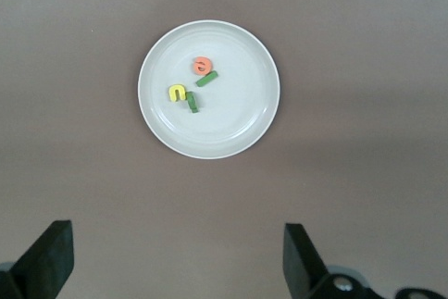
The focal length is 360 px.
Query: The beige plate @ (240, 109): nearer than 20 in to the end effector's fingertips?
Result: yes
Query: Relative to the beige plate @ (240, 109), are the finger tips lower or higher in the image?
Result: lower
